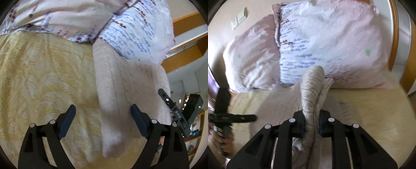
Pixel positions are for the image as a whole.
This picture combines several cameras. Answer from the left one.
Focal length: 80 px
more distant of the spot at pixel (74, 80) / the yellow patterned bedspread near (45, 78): spot at pixel (74, 80)
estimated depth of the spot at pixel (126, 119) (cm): 10.7
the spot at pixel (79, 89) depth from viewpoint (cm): 14.5
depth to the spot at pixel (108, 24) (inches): 6.8
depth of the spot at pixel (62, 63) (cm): 13.2
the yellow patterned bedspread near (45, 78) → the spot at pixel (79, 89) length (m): 0.067
